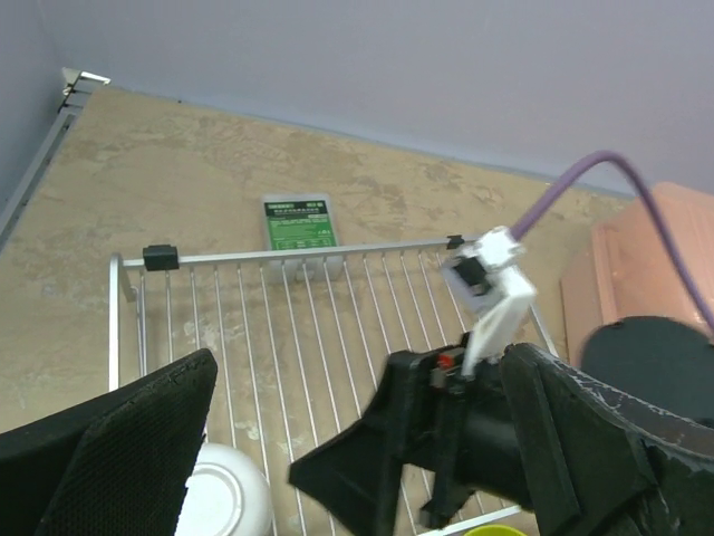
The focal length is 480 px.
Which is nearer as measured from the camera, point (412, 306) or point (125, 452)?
point (125, 452)

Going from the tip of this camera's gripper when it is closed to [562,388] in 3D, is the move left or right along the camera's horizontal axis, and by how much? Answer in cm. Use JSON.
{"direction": "right", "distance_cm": 4.2}

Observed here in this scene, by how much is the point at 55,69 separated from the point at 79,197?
22.0 cm

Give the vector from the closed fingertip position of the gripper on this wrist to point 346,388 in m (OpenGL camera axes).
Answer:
(-0.014, -0.104, -0.374)

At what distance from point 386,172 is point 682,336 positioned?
22.46 inches

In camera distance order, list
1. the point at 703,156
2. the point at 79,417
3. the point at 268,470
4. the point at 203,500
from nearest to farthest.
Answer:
the point at 79,417 → the point at 203,500 → the point at 268,470 → the point at 703,156

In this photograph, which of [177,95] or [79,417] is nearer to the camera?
[79,417]

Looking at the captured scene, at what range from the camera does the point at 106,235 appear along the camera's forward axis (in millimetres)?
564

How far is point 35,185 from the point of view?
60.6cm

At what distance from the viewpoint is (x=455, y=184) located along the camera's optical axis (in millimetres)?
731

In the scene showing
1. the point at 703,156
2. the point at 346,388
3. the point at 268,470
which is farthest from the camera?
the point at 703,156

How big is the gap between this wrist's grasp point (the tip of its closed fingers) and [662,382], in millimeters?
110

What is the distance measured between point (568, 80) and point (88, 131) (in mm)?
654

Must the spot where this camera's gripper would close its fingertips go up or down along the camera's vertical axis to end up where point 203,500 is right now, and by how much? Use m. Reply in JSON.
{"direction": "down", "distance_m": 0.143}

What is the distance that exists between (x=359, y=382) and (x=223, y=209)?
277 millimetres

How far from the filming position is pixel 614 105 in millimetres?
693

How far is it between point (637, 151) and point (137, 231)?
759mm

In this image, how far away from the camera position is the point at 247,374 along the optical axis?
510mm

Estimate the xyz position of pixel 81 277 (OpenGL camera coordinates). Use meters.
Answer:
(-0.293, -0.010, -0.532)

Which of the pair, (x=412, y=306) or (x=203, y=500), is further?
(x=412, y=306)

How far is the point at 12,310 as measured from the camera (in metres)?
0.498

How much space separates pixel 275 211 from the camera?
0.578m

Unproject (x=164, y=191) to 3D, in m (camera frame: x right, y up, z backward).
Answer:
(-0.238, 0.095, -0.614)

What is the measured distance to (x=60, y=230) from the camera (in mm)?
556

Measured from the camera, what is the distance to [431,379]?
0.244m

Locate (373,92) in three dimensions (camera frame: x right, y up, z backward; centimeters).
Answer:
(2.5, 25.6, -70.0)

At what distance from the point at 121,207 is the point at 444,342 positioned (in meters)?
0.419
